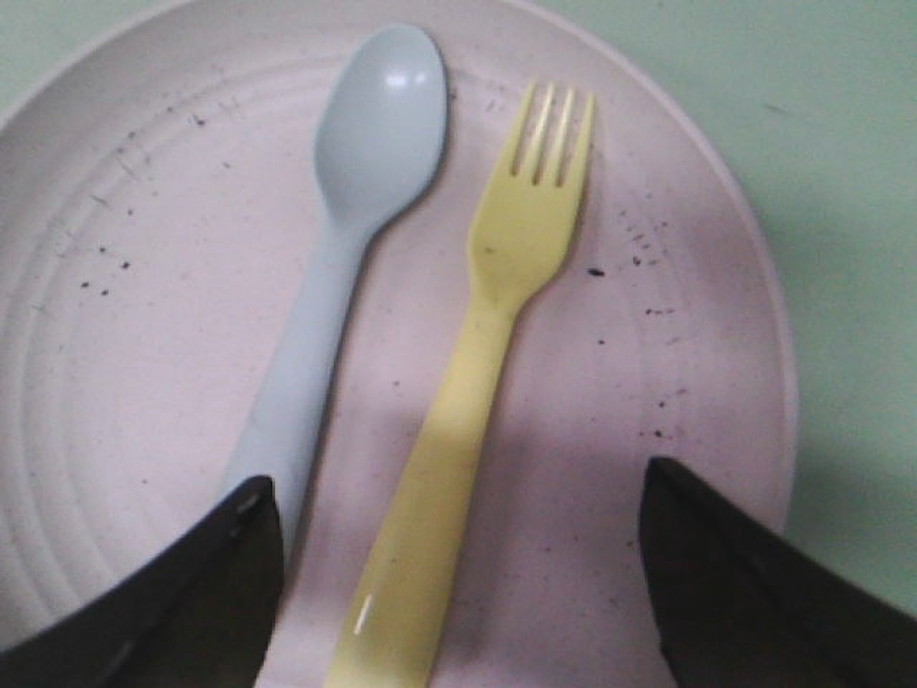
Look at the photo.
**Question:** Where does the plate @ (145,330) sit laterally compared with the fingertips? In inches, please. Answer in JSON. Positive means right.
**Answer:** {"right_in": -3.3}

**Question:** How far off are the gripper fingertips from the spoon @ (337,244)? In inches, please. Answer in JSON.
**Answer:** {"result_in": 3.6}

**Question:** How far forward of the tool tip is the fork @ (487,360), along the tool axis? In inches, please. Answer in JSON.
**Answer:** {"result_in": 2.4}

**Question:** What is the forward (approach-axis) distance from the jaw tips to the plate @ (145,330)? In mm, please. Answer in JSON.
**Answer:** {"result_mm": 72}

